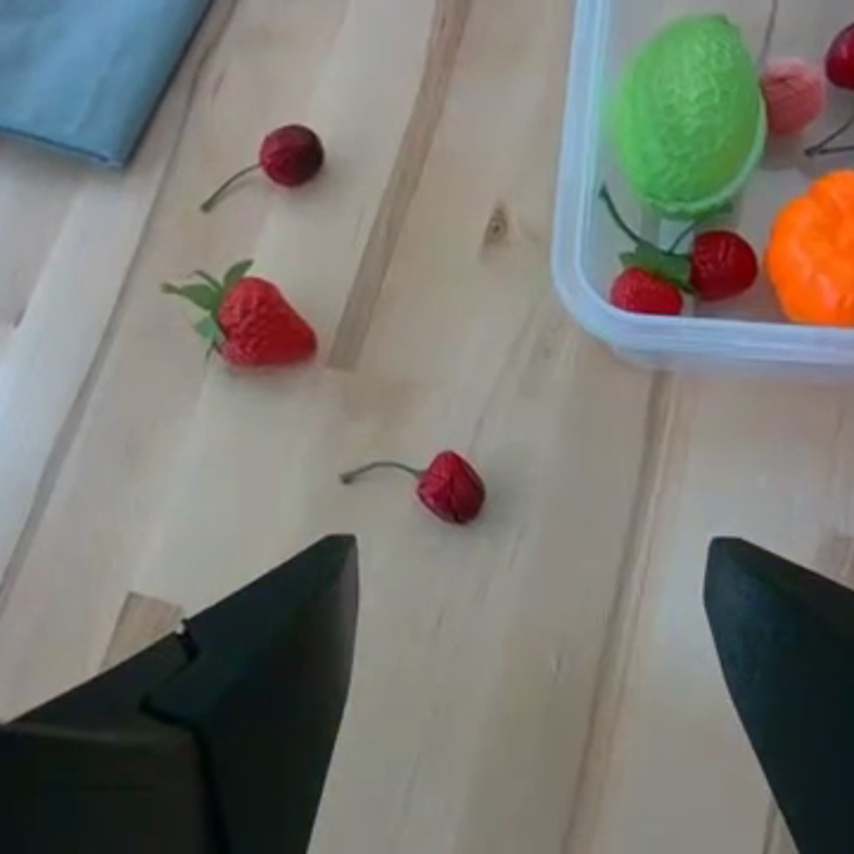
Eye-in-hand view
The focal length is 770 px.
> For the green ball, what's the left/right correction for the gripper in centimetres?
5.9 right
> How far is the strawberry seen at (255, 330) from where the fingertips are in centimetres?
18.6
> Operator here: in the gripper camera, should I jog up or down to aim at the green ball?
up
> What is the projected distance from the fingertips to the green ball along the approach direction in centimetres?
16.5
